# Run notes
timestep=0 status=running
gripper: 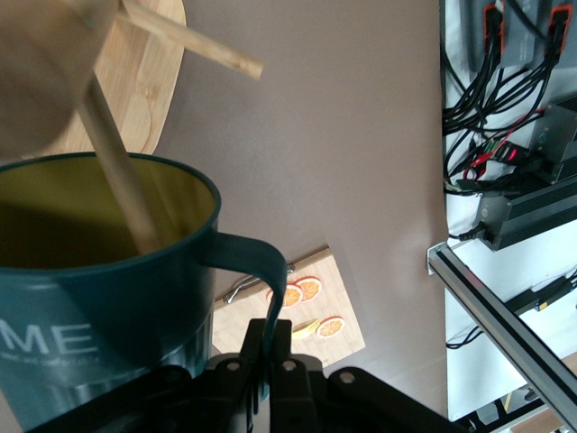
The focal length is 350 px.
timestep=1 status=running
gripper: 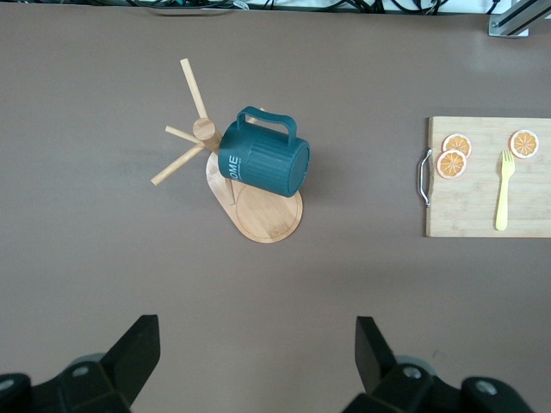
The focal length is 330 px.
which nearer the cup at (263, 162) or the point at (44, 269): The cup at (263, 162)
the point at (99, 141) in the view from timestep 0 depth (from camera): 11.4 cm
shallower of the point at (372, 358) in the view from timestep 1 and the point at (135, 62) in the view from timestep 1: The point at (372, 358) in the view from timestep 1
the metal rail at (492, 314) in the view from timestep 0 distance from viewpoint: 52.7 cm
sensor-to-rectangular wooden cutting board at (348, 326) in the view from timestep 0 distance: 67.3 cm
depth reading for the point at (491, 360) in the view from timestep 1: 68.9 cm
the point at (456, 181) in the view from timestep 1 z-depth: 65.6 cm
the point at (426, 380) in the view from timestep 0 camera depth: 104.1 cm
